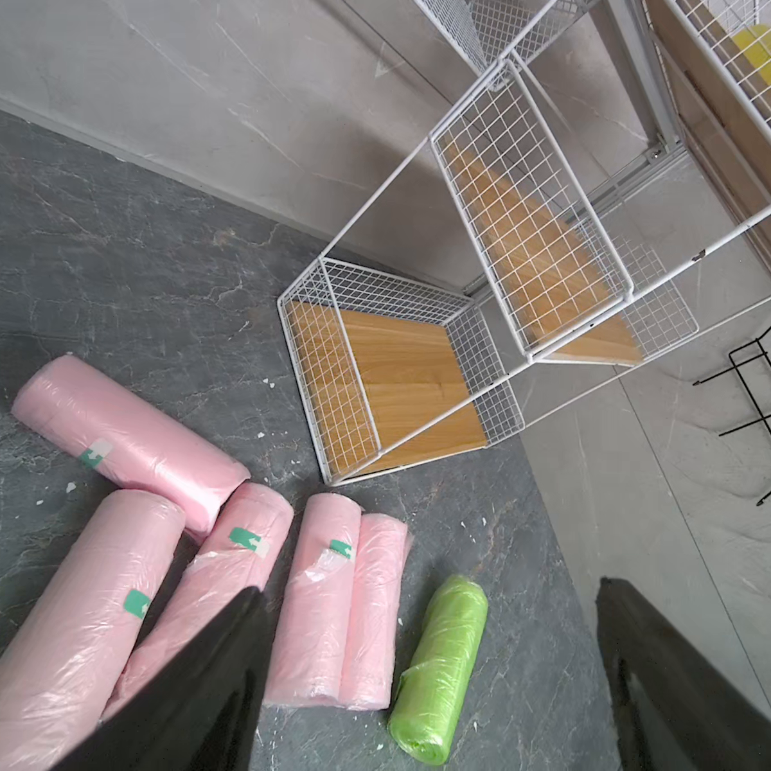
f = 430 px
- If a tool sweeps the longer pink roll at (32, 713) rightward in the camera image, does the longer pink roll at (32, 713) get closer to the green roll at (434, 681)?
- Yes
- Suppose a cable pulls the longer pink roll at (32, 713) and the green roll at (434, 681) toward the lens at the same speed. Does the longer pink roll at (32, 713) arrive first?
- Yes
- Is it false that the longer pink roll at (32, 713) sits left of the photo's centre?
- No
- Switching sharp focus from the longer pink roll at (32, 713) to the green roll at (434, 681), should the focus distance move farther or nearer?
- Farther
